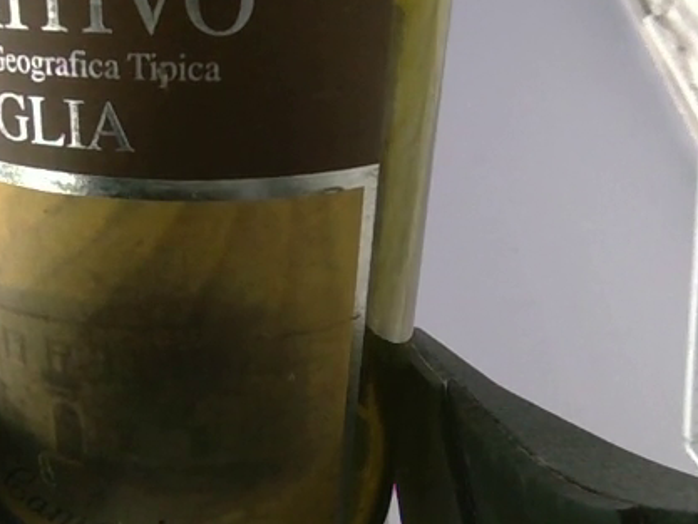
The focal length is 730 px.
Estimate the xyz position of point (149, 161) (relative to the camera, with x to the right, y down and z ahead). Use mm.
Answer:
(-22, -11, 77)

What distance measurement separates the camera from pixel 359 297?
0.10 meters

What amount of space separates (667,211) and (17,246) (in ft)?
2.09

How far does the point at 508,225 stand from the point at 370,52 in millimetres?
578

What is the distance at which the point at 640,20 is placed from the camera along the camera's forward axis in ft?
2.23

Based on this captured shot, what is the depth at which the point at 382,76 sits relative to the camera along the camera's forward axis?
0.09m

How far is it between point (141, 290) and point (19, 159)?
2.0 cm

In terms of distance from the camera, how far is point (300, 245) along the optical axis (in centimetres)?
8.6

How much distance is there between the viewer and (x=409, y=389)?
0.12 m

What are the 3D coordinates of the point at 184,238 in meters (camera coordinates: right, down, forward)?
(-0.019, -0.003, 0.081)

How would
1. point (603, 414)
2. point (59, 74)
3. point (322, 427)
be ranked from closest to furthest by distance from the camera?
point (59, 74) → point (322, 427) → point (603, 414)

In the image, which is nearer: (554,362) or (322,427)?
(322,427)

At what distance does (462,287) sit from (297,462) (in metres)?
0.54

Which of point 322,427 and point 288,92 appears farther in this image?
point 322,427

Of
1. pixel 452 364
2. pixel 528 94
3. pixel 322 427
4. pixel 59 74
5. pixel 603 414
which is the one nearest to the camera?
pixel 59 74

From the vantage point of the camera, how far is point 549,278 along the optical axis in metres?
0.63

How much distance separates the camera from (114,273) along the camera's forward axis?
3.21 inches

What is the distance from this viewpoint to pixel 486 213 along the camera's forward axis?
0.65 metres

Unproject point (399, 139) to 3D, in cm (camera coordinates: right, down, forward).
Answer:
(0.6, -1.6, 9.5)

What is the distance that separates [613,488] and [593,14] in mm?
707

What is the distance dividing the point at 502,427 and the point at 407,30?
0.05 m

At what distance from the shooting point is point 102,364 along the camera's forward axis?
0.09 m

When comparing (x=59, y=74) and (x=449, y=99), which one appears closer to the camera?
(x=59, y=74)
